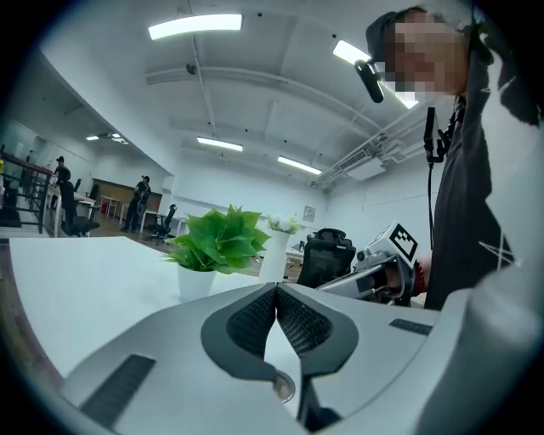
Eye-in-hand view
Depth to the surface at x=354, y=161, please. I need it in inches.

Around 100.5 in

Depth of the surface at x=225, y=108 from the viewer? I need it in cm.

Around 228.8 cm

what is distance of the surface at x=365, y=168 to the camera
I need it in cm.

Around 256.8 cm

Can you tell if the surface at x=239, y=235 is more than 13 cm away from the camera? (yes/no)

Yes

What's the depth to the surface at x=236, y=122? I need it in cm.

Around 271.8 cm

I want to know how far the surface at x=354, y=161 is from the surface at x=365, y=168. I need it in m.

Around 0.323 m

